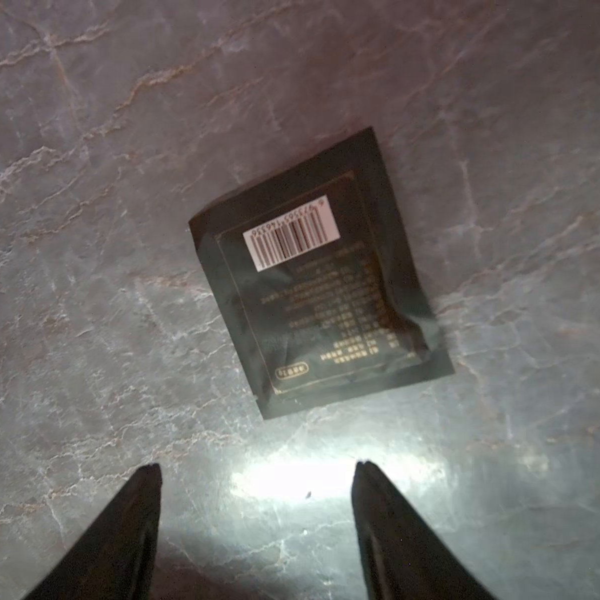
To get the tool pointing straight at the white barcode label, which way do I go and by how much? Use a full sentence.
Depth aside, aligning with the white barcode label needs a move of 1.5 cm to the right and 4.7 cm up.
